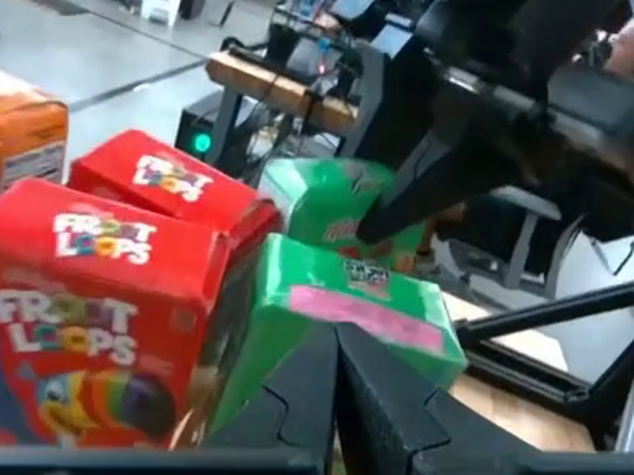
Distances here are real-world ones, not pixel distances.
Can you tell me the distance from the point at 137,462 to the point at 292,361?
5.0cm

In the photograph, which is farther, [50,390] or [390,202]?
[390,202]

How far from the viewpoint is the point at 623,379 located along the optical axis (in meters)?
0.624

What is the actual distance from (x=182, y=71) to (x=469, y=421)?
4.326 metres

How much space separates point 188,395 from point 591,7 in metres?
0.219

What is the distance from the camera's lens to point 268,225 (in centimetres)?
21.0

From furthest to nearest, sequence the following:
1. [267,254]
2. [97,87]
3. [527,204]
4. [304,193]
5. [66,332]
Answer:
1. [97,87]
2. [527,204]
3. [304,193]
4. [267,254]
5. [66,332]

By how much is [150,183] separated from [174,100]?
352.8 cm

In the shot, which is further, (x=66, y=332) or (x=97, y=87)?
(x=97, y=87)

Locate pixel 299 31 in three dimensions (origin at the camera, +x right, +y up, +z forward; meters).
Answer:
(-0.065, 0.722, 1.846)

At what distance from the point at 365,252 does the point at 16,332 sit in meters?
0.149

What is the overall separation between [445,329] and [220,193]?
0.098 meters

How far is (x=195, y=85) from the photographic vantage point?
3.847 meters

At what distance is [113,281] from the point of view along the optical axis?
14.8cm

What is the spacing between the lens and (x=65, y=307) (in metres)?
0.152

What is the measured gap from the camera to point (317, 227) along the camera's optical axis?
0.742 ft

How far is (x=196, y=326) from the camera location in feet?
0.514

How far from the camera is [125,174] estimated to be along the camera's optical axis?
0.625 feet

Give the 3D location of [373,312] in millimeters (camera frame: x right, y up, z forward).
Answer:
(18, -25, 172)

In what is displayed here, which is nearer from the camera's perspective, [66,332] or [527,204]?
[66,332]

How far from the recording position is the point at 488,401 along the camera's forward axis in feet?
2.092

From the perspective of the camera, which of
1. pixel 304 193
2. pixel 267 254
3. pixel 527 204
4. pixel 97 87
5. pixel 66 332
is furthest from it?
pixel 97 87

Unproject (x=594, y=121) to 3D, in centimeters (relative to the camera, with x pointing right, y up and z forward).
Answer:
(9.2, 3.9, 17.8)
